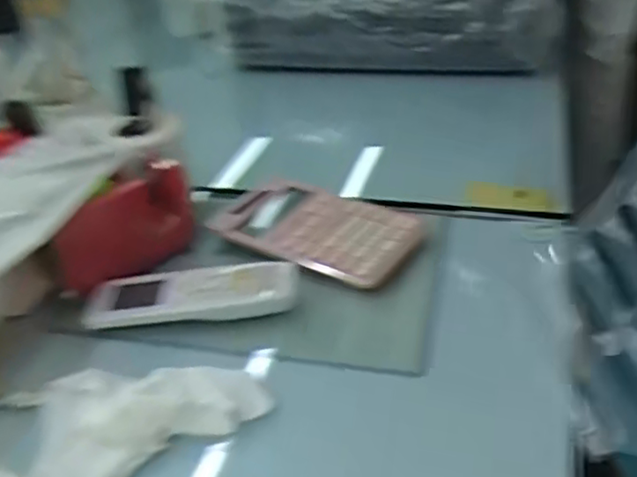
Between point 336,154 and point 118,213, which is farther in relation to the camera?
point 336,154

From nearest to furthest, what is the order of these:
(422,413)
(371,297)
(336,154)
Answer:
1. (422,413)
2. (371,297)
3. (336,154)

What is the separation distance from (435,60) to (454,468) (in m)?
0.61

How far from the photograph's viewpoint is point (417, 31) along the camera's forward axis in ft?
3.07

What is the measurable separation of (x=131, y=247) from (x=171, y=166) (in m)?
0.08

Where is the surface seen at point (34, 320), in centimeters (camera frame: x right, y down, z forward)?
(-23.1, 6.7, 55.4)

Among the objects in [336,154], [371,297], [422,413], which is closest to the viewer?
[422,413]

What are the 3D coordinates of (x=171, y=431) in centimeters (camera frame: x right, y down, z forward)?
(-9.3, 12.2, 43.0)

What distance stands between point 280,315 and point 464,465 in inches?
6.75

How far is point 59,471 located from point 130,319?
13.7cm

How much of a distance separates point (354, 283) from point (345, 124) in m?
0.60

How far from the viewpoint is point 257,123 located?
3.918ft

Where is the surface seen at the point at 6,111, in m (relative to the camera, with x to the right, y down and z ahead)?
(-0.304, -0.124, 0.660)

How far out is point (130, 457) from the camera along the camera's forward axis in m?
0.42

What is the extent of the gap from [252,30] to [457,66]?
1.067 feet

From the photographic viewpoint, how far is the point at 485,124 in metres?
1.06

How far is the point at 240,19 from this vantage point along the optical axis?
3.419 ft

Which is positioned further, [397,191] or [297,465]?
[397,191]

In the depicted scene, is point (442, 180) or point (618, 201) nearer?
point (618, 201)

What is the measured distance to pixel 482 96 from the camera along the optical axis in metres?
0.99

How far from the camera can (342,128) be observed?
1115 mm

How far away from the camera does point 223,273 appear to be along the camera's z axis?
0.54 metres

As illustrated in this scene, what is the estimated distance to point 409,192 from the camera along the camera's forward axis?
4.103 ft
